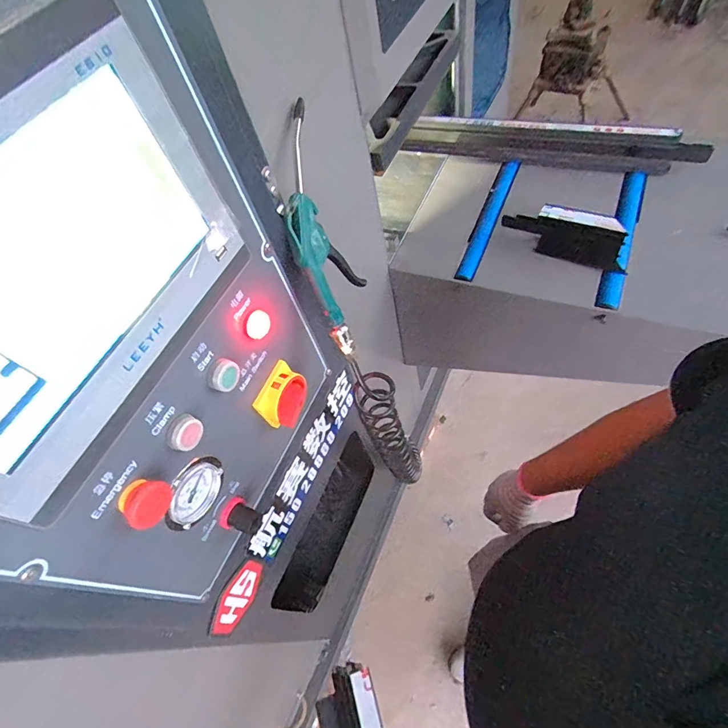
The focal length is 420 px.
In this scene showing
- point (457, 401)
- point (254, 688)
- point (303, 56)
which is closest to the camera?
point (303, 56)

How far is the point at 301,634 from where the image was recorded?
113.7cm

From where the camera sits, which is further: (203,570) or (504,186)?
(504,186)

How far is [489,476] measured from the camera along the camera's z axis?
1619mm

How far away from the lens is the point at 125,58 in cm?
25.1

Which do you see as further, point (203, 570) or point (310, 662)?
point (310, 662)

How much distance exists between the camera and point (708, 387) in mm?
335

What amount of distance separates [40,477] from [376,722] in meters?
0.428

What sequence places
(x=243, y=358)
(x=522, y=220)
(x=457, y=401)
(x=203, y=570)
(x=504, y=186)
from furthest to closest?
1. (x=457, y=401)
2. (x=504, y=186)
3. (x=522, y=220)
4. (x=203, y=570)
5. (x=243, y=358)

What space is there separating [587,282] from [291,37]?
59.3 centimetres

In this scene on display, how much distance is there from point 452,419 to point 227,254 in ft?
4.588

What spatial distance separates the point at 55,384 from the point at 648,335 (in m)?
0.815

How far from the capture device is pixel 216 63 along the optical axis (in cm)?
32.9

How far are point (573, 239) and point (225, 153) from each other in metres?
0.639

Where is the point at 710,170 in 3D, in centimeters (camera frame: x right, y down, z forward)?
(66.4, -37.2, 80.8)

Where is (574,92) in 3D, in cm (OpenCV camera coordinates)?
(106.3, -137.4, 212.8)

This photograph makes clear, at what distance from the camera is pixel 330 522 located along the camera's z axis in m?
1.001

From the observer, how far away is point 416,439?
4.495 ft

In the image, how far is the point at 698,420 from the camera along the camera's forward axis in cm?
34.5

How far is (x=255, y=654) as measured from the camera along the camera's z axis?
1069 millimetres

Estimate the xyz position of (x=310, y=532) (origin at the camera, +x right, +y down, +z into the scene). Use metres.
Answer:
(-0.127, 0.396, 0.988)

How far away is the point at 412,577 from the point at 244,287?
51.47 inches

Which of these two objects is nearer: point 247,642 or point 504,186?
point 504,186
